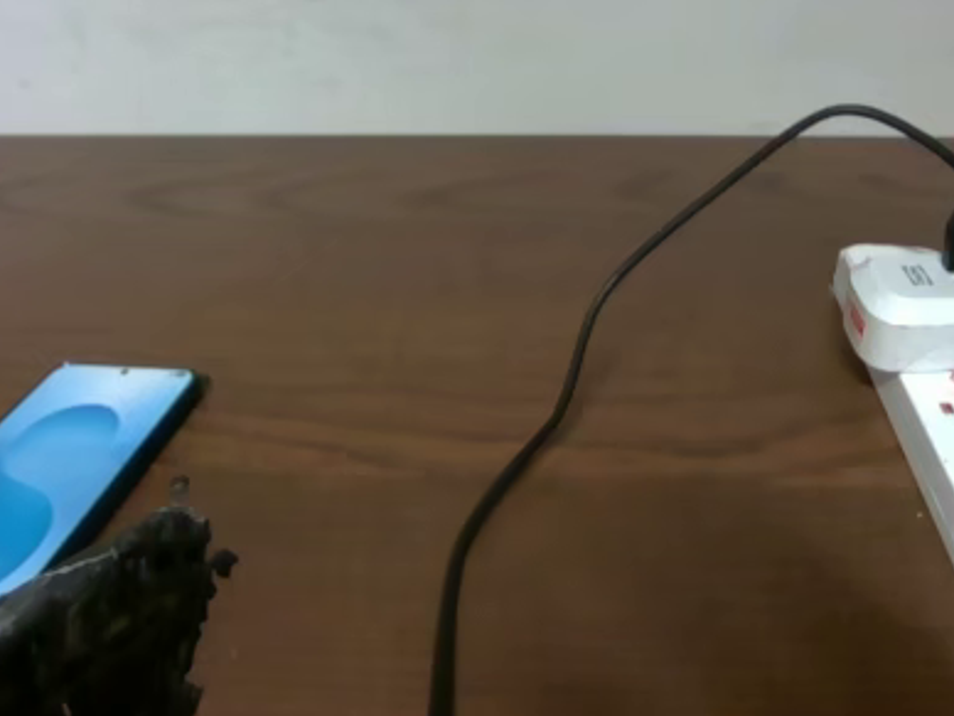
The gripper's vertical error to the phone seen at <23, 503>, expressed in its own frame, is 13.0 centimetres down.
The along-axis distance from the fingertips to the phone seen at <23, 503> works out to 16.2 centimetres.
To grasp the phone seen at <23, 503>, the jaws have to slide left.
